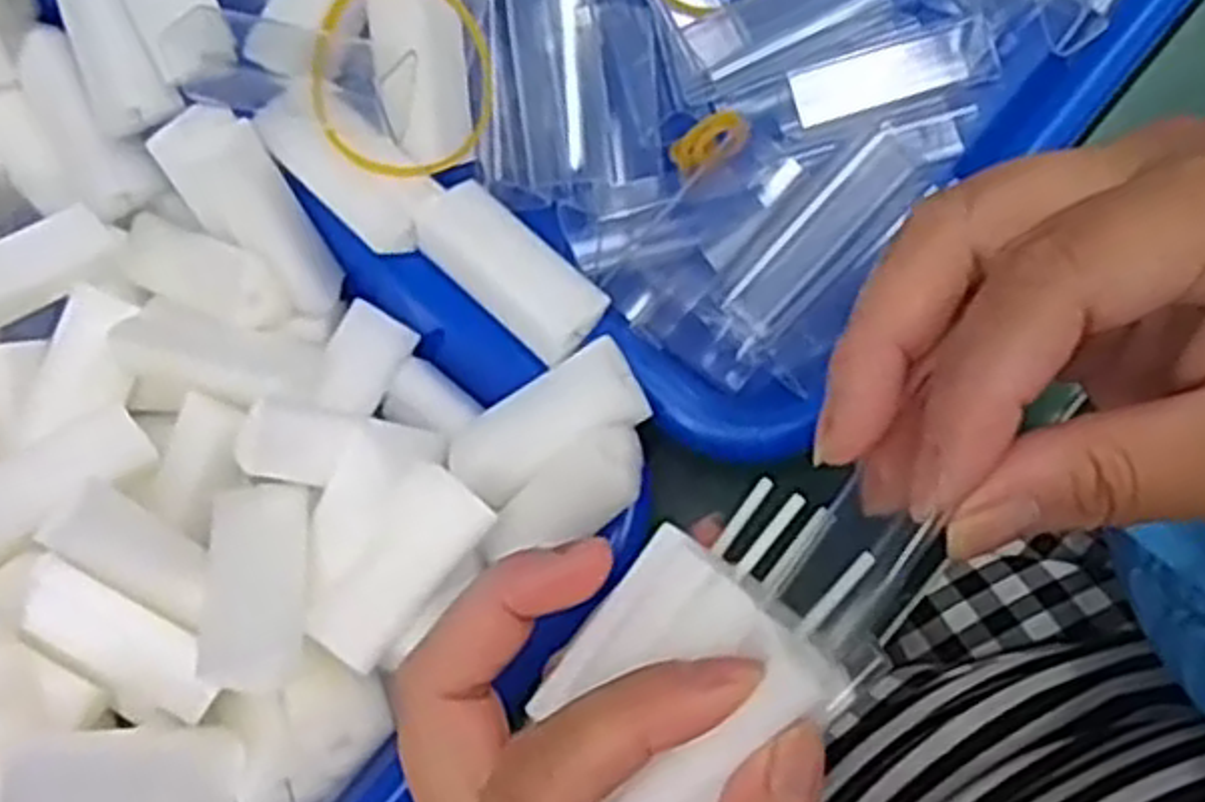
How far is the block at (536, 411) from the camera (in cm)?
26.5
